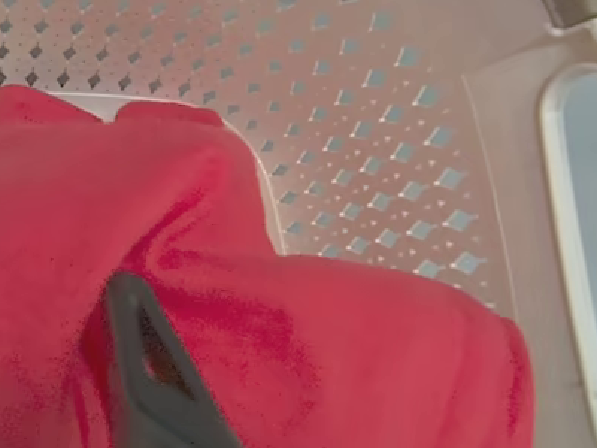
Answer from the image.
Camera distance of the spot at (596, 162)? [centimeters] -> 42.3 centimeters
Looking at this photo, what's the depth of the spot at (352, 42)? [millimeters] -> 220 millimeters
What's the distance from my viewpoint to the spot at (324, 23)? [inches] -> 8.7 inches
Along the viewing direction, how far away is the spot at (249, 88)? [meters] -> 0.247 meters
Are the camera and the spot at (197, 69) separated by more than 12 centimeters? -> yes
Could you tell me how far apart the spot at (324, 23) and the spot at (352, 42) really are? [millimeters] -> 10 millimeters
